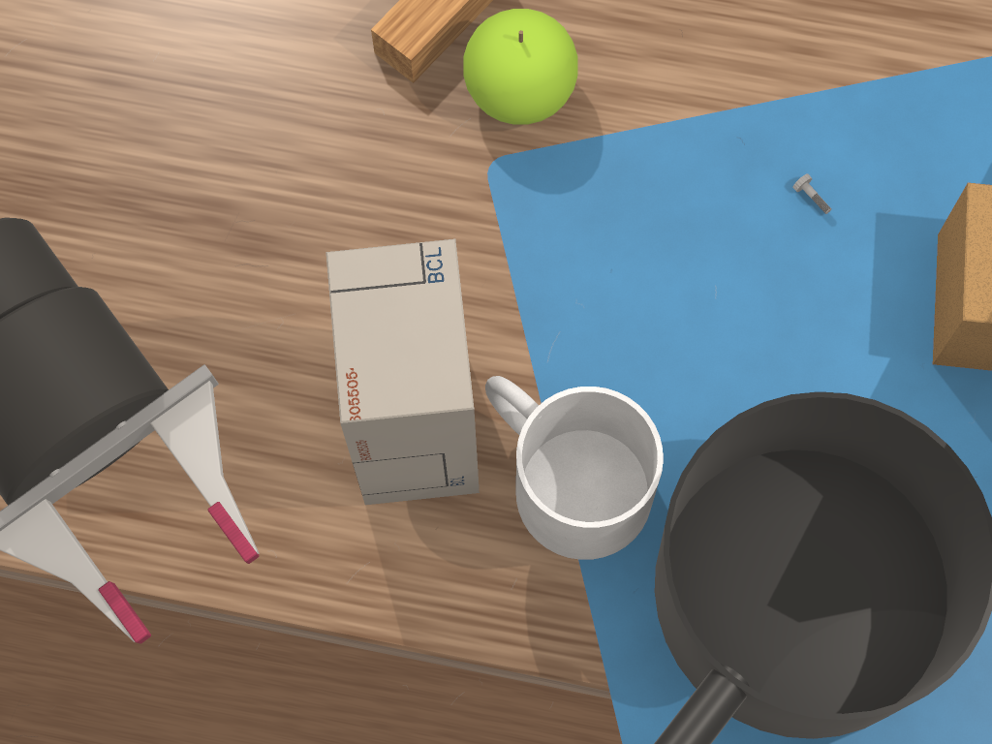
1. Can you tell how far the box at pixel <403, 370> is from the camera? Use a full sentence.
The box at pixel <403, 370> has a depth from the camera of 0.894 meters.
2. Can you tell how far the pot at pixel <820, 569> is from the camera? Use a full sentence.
The pot at pixel <820, 569> has a depth from the camera of 1.021 meters.
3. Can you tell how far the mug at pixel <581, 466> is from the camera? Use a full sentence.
The mug at pixel <581, 466> has a depth from the camera of 1.041 meters.
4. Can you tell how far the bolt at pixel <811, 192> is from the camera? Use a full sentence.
The bolt at pixel <811, 192> has a depth from the camera of 1.089 meters.
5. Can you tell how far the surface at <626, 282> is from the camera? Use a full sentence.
The surface at <626, 282> has a depth from the camera of 1.080 meters.
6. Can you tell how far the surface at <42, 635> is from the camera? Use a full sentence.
The surface at <42, 635> has a depth from the camera of 1.711 meters.
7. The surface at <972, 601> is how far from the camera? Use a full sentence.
The surface at <972, 601> appears at a camera distance of 0.959 meters.
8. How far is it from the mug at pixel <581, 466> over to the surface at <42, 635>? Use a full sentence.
distance from the mug at pixel <581, 466> to the surface at <42, 635> is roughly 0.842 meters
